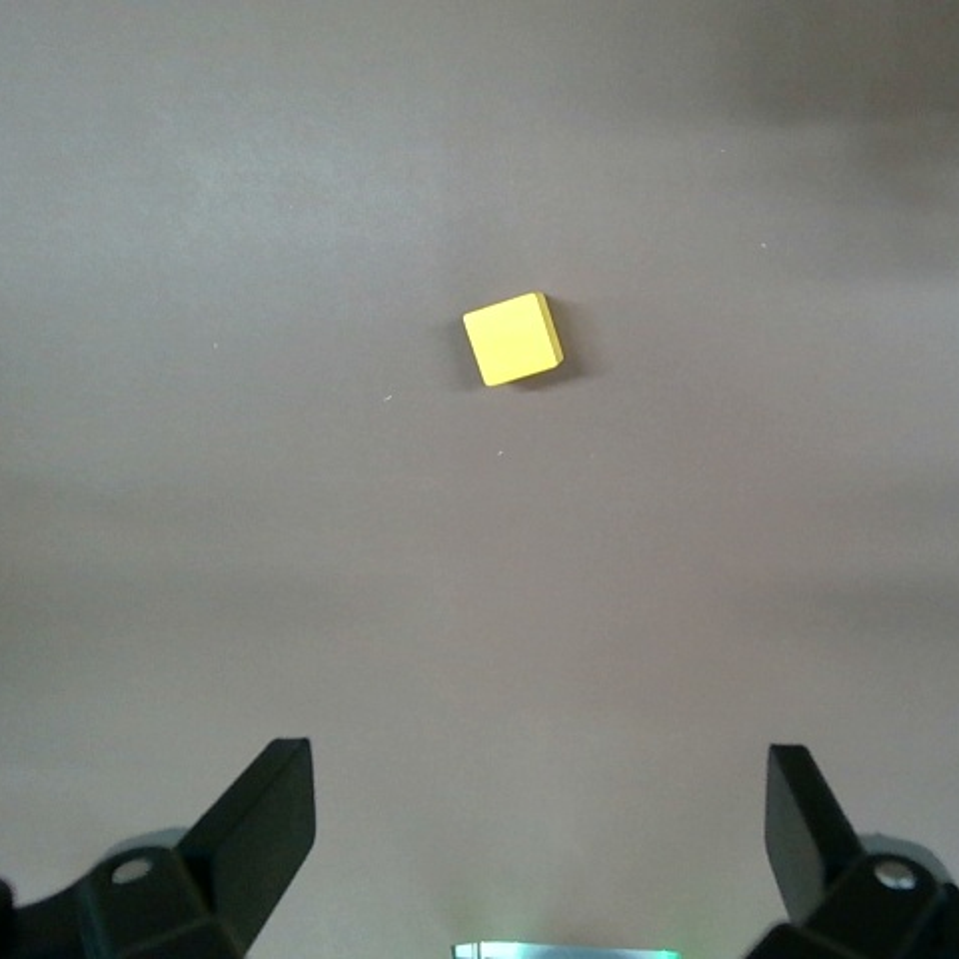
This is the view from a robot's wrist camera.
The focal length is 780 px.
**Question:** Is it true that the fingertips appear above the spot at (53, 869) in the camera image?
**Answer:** Yes.

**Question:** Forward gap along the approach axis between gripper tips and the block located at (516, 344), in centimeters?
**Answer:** Looks like 34.9 cm.

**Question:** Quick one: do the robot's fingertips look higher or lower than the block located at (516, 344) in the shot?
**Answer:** In the shot, the robot's fingertips appear lower than the block located at (516, 344).

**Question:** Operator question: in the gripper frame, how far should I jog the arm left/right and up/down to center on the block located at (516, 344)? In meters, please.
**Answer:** You'd move 0.039 m to the left and 0.109 m up.

